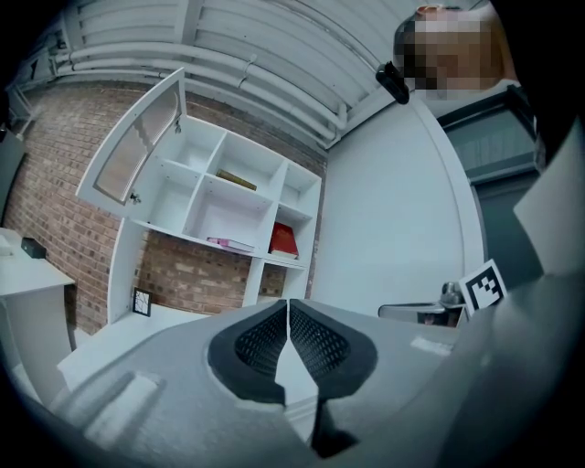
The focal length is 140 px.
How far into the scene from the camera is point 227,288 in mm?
854

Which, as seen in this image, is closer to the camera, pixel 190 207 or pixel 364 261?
pixel 190 207

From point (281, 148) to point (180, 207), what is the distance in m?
1.03

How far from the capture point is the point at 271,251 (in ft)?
2.54

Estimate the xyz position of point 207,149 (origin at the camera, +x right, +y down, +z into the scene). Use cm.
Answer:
(-57.1, -58.2, 81.1)

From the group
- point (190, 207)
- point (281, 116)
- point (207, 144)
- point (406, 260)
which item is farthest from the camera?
point (281, 116)

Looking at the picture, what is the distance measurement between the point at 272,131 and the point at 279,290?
1.49 meters

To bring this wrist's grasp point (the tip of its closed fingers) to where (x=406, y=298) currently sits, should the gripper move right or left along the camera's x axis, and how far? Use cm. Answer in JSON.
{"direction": "right", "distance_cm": 62.0}

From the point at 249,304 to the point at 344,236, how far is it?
841 mm

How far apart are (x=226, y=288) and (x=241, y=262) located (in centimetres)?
20.5

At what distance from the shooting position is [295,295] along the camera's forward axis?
0.82 meters

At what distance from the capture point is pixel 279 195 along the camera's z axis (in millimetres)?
787

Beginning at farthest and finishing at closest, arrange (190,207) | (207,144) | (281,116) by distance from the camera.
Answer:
(281,116), (207,144), (190,207)

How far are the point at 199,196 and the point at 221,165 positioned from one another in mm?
344

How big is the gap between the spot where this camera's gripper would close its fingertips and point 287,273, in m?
0.90

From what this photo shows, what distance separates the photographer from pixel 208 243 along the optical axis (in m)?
0.58

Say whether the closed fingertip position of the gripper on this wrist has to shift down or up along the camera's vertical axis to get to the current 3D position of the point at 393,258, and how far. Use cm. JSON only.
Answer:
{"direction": "down", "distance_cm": 10.3}

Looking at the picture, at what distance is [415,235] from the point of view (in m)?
0.62

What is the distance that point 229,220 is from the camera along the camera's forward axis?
0.86m

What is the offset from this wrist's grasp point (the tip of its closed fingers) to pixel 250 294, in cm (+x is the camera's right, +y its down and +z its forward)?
(-22.0, 29.8, 60.8)

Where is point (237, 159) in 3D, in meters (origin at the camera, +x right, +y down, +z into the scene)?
(-0.375, -0.525, 0.904)

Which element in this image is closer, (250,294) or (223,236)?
(250,294)

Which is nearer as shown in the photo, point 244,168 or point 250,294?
point 250,294

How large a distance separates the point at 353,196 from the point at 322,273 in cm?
71.9

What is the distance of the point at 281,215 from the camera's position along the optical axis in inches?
37.47

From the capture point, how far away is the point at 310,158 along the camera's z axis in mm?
1406

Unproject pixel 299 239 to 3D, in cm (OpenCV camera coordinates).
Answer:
(7.0, 5.0, 95.1)
